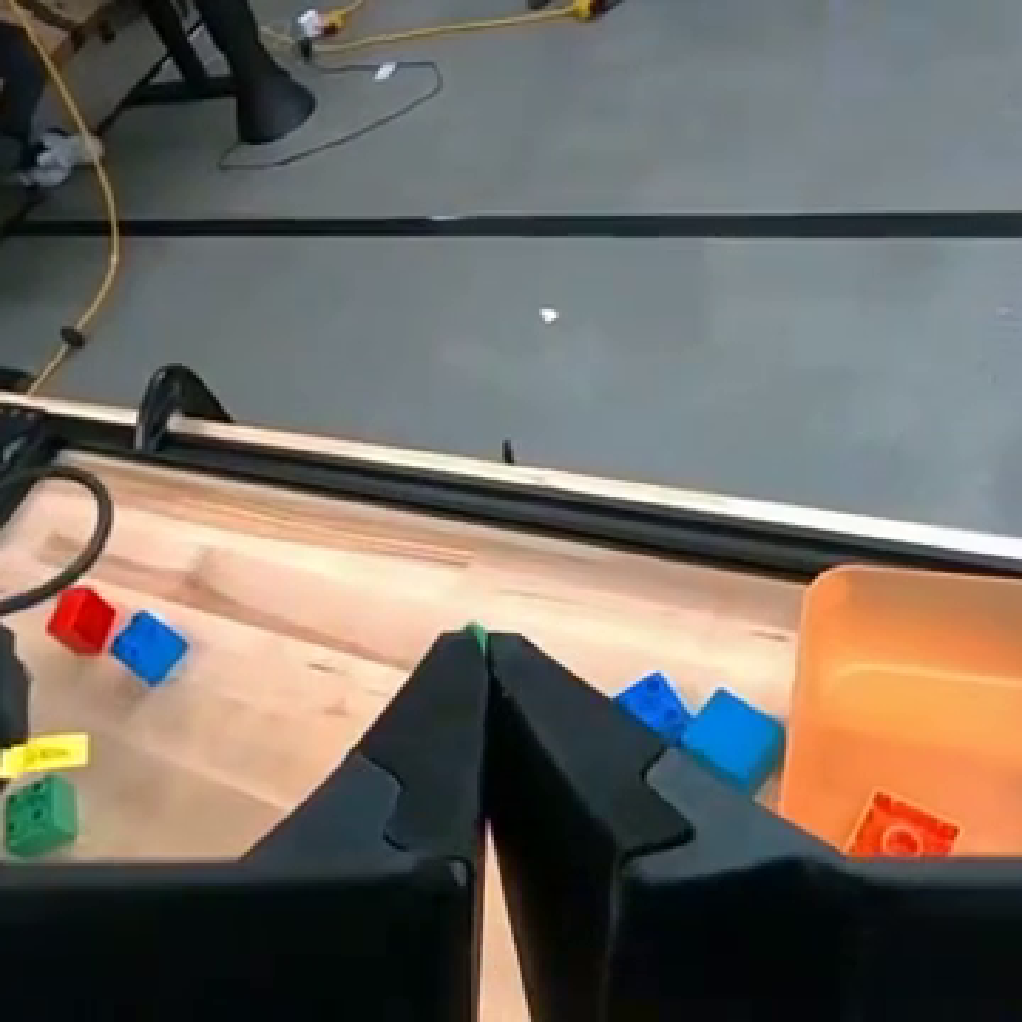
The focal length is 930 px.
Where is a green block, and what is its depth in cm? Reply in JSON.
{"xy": [41, 807], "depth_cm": 49.5}
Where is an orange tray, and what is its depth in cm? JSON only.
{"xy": [949, 662], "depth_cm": 38.5}
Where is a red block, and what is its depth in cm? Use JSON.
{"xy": [901, 833], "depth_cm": 34.0}
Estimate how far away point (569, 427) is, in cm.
175.6
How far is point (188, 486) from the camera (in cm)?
64.3
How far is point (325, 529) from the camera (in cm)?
57.1
